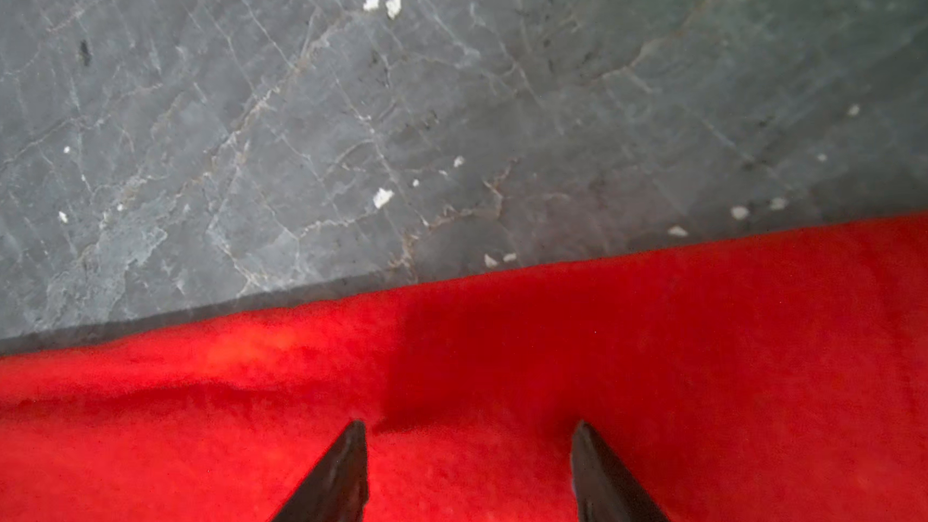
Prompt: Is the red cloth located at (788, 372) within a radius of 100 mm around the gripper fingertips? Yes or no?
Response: Yes.

